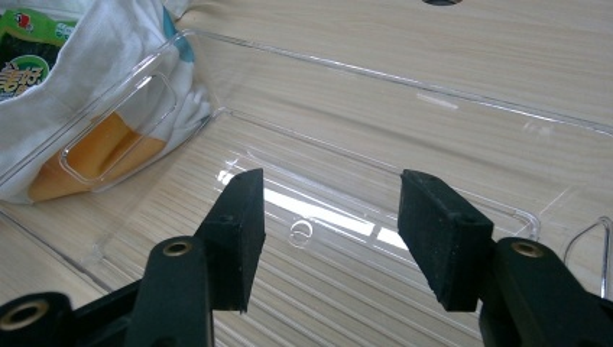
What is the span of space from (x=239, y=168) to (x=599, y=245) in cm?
23.3

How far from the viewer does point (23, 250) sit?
0.225 m

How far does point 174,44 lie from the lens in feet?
0.794

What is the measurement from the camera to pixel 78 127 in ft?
0.608

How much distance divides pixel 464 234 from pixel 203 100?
0.250m

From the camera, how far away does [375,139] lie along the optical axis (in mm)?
243

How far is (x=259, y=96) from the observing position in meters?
0.289

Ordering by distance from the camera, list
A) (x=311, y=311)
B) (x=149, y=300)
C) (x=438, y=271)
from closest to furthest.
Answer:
(x=149, y=300), (x=438, y=271), (x=311, y=311)

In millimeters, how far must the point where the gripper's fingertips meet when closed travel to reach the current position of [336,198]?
106

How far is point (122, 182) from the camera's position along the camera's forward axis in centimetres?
25.0

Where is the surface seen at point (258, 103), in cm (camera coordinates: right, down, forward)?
(-4.3, -6.3, 28.3)

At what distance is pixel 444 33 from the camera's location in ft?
1.009

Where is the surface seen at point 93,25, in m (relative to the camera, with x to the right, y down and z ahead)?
(-0.127, -0.088, 0.186)

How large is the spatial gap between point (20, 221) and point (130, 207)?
8.9cm

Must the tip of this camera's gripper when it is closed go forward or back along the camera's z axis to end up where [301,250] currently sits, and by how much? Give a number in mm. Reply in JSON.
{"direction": "forward", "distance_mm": 87}

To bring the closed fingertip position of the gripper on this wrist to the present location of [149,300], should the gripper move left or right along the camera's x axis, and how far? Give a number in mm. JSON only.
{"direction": "left", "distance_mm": 36}

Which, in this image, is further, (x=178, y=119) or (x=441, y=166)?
(x=178, y=119)

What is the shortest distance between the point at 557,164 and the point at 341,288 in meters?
0.170

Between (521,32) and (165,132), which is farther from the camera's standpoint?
(521,32)

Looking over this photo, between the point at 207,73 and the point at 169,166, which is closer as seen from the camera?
the point at 169,166

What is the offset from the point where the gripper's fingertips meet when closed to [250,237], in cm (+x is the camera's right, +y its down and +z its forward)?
(-2.3, 1.0, -3.1)

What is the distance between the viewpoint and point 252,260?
8.4cm

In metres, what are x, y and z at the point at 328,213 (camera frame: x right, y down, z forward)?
(0.015, 0.027, 0.212)

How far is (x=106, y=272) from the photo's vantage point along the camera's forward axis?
207mm

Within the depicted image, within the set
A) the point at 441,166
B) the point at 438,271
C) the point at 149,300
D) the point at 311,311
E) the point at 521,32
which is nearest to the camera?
the point at 149,300

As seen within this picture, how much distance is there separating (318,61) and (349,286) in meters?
0.216

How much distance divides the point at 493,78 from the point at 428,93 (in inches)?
2.26
